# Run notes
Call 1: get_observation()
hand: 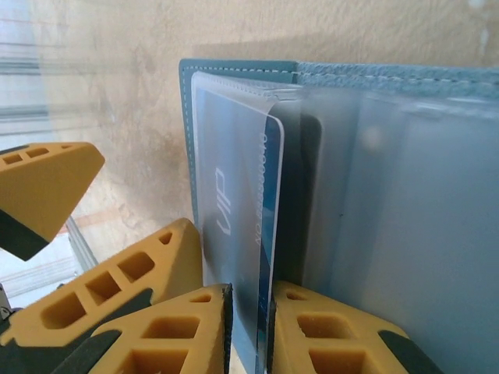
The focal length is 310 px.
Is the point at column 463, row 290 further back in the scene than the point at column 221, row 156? no
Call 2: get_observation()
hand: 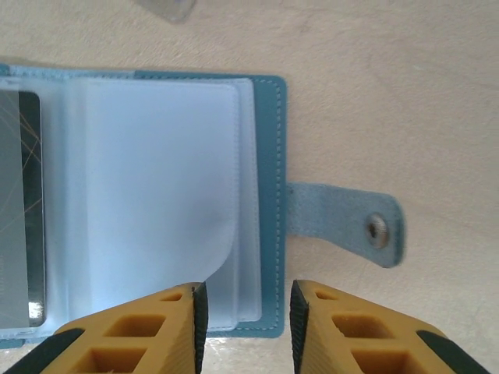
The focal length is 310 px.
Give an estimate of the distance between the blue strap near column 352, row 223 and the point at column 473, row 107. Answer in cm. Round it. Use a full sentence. distance from the blue strap near column 352, row 223 to the point at column 473, row 107 is roughly 9 centimeters
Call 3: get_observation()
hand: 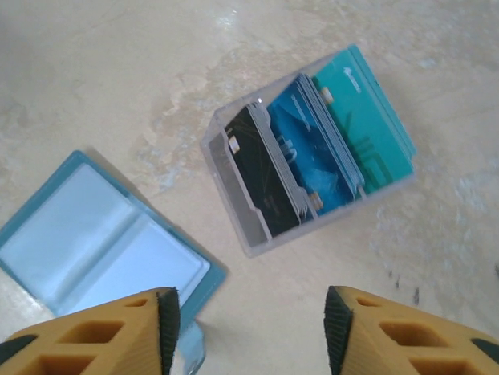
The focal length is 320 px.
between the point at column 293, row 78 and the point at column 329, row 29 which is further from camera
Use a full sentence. Looking at the point at column 293, row 78 and the point at column 329, row 29, the one further back is the point at column 329, row 29.
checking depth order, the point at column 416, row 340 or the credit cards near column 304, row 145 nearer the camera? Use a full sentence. Between the credit cards near column 304, row 145 and the point at column 416, row 340, the nearer to the camera turns out to be the point at column 416, row 340.
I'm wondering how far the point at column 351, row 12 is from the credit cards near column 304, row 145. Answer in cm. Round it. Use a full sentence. A straight line from the credit cards near column 304, row 145 to the point at column 351, row 12 would be 18 centimeters long.
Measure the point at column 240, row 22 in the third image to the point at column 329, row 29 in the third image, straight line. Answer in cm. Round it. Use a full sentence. As the crow flies, the point at column 240, row 22 in the third image to the point at column 329, row 29 in the third image is 9 centimeters.
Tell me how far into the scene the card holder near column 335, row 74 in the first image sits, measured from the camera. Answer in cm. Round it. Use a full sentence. The camera is separated from the card holder near column 335, row 74 in the first image by 7 centimeters.
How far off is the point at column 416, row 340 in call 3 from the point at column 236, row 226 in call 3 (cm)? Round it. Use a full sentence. From the point at column 236, row 226 in call 3 to the point at column 416, row 340 in call 3 it is 19 centimeters.
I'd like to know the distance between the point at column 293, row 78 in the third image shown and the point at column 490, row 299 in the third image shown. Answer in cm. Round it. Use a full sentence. As the crow flies, the point at column 293, row 78 in the third image shown to the point at column 490, row 299 in the third image shown is 23 centimeters.
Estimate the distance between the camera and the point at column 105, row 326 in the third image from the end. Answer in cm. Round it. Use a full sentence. The camera is separated from the point at column 105, row 326 in the third image from the end by 7 centimeters.
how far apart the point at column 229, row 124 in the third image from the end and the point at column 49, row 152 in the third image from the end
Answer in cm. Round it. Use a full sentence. The point at column 229, row 124 in the third image from the end and the point at column 49, row 152 in the third image from the end are 14 centimeters apart.
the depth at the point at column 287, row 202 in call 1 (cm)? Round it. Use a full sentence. In camera coordinates, the point at column 287, row 202 in call 1 has a depth of 8 centimeters.
